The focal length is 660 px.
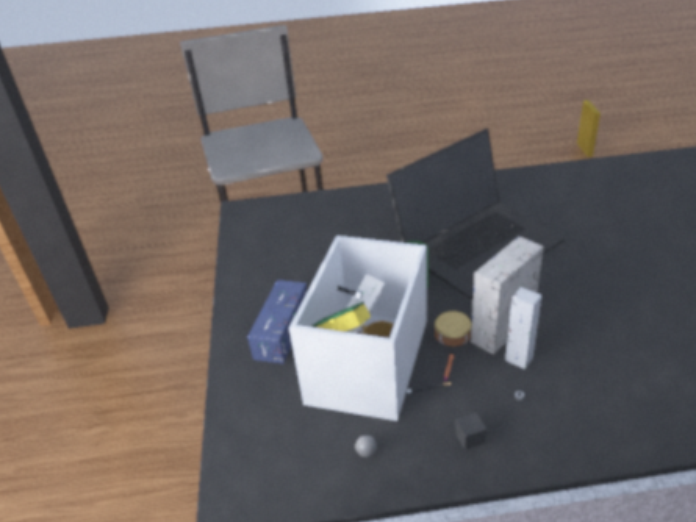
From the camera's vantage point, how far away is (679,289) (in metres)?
1.562

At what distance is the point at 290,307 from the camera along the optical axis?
4.967 feet

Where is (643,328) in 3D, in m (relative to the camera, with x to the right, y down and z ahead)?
(0.670, 0.154, 1.469)

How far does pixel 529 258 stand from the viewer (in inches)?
54.37

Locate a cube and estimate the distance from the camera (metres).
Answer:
(471, 432), 1.232 metres

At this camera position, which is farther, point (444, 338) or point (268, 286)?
point (268, 286)

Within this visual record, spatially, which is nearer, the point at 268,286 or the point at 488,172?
the point at 268,286

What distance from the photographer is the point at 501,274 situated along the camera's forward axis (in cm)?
134.7

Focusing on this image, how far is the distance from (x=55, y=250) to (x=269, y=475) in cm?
153.0

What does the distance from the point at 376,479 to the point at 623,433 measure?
0.487 m

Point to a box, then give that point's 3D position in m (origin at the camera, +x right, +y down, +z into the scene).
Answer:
(501, 289), at (0.313, 0.059, 1.338)

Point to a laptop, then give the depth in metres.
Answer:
(460, 211), 1.819 metres

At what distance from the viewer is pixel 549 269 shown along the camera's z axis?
166.1 centimetres

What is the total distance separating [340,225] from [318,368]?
0.673 metres

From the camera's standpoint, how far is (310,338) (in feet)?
4.084

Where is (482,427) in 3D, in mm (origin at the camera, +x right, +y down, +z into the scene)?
(255, 316, 1238)

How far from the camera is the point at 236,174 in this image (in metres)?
2.570

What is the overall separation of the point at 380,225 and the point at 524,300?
649 mm

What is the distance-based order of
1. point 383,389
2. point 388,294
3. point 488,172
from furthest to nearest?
point 488,172 → point 388,294 → point 383,389

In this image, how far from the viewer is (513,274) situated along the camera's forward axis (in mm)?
1353
